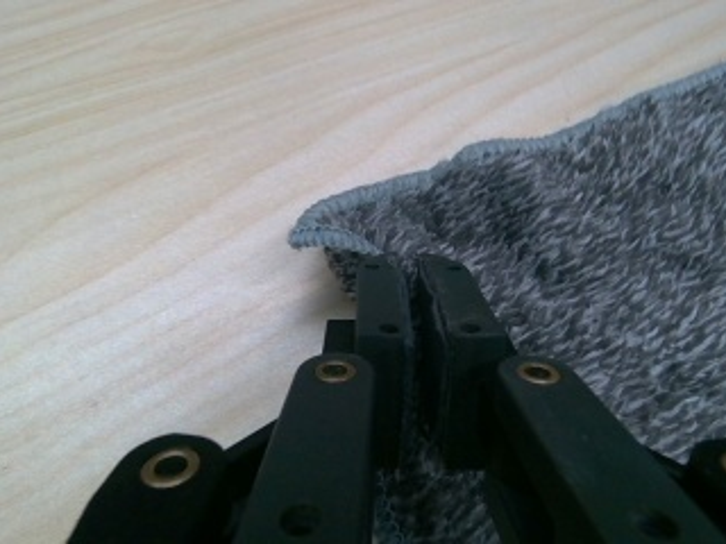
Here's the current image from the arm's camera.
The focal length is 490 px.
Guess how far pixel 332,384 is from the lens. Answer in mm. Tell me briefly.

69 mm or so.

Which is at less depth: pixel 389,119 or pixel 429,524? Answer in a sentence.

The closer one is pixel 429,524.

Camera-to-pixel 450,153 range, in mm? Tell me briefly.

Somewhere near 144 mm.

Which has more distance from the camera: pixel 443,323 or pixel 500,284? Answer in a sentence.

It would be pixel 500,284.

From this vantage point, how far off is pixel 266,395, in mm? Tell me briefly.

About 110 mm from the camera.

